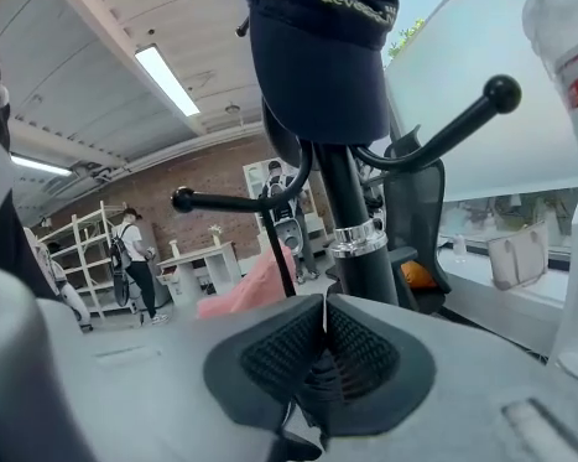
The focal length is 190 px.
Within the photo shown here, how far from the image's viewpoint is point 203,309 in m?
1.16

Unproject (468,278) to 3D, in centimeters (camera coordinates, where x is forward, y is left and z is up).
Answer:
(72.1, -93.7, -29.7)

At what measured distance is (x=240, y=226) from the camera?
3298 mm

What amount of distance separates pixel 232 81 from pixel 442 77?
2477mm

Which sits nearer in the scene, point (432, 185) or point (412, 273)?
point (432, 185)

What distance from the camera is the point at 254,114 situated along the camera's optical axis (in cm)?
299.6

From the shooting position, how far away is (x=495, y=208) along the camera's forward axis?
2.430 ft

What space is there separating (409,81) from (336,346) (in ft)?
5.93

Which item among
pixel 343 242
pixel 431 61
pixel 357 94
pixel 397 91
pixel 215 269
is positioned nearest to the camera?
pixel 357 94

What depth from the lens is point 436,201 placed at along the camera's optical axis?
1.925 ft

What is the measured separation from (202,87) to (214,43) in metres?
0.74

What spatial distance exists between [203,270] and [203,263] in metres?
0.13

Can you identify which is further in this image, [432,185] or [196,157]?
[196,157]

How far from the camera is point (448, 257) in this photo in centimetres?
100.3

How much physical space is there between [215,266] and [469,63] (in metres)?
3.64

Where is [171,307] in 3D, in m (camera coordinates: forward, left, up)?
(2.826, 1.908, -1.254)

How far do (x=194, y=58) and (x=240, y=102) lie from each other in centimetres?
114.7

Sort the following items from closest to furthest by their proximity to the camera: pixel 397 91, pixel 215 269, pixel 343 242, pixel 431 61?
pixel 343 242, pixel 431 61, pixel 397 91, pixel 215 269

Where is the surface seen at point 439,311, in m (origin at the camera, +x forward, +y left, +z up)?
(1.007, -1.008, -0.608)

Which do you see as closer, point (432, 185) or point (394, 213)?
point (432, 185)

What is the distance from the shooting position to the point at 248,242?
10.930 feet

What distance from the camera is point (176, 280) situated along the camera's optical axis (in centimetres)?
283.2

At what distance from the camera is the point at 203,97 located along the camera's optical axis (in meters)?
2.22
